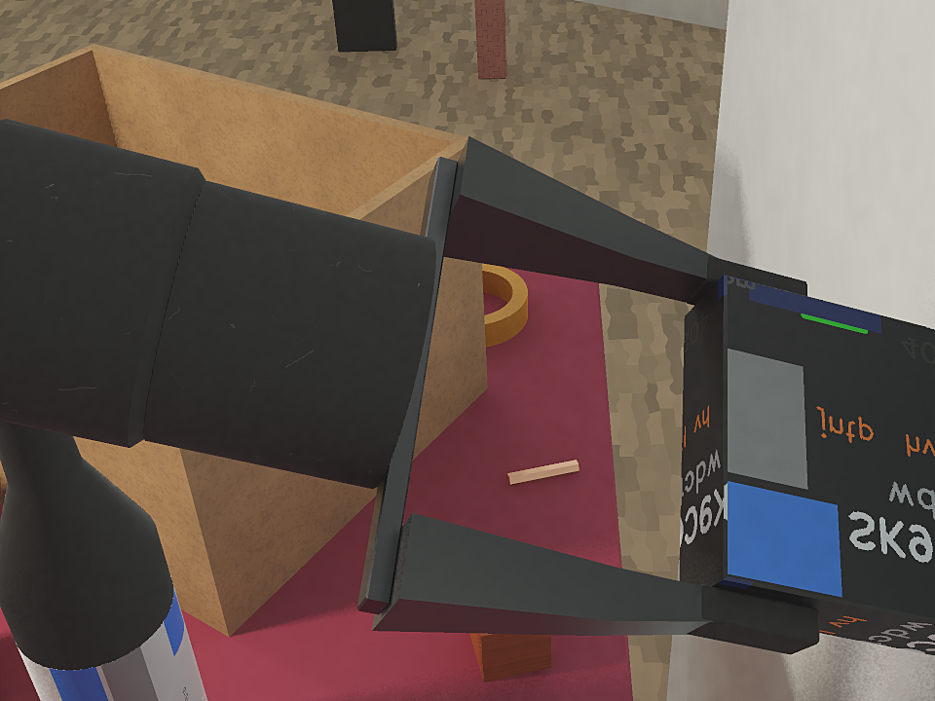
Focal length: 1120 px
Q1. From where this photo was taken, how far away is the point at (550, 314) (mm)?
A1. 991 millimetres.

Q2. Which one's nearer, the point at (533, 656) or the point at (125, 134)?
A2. The point at (533, 656).

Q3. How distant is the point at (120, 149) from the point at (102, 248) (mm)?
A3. 36 millimetres.

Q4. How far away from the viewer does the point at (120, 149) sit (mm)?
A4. 270 millimetres.

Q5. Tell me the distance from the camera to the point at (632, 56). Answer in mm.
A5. 3456 millimetres.

